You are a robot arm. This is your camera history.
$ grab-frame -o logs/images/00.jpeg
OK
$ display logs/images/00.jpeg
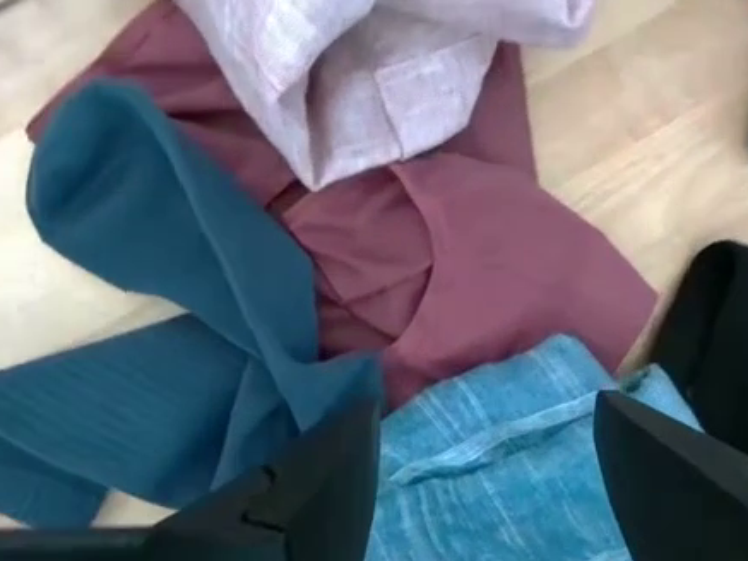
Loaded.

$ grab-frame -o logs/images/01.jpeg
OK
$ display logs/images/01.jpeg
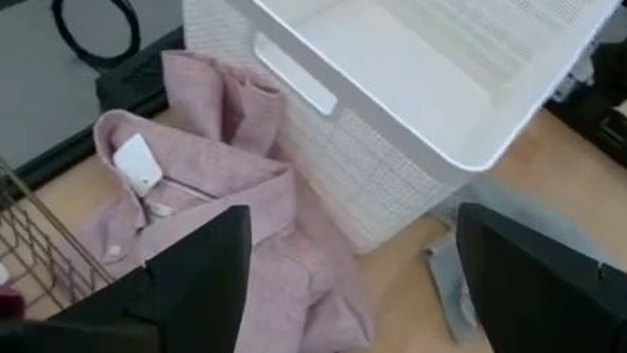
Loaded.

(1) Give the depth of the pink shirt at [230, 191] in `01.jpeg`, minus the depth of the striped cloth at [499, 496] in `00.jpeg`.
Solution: 0.149 m.
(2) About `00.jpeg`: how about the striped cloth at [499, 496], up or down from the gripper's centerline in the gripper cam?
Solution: Down.
